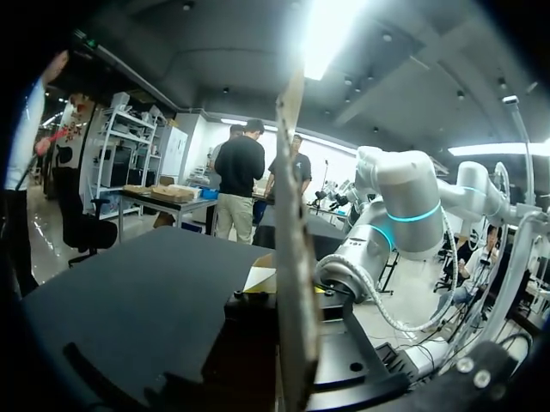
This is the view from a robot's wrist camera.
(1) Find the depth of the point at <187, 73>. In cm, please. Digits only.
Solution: 270.5
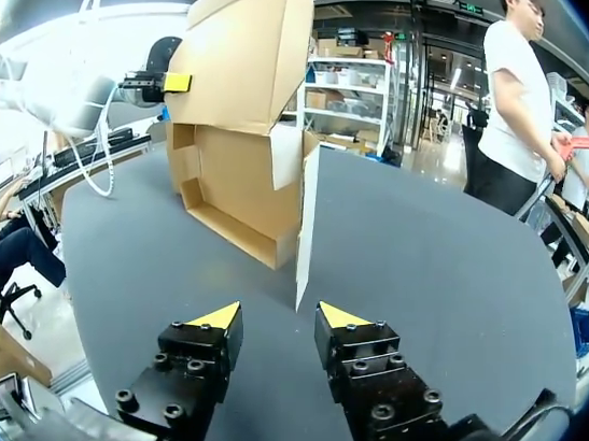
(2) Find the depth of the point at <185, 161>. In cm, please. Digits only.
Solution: 32.4
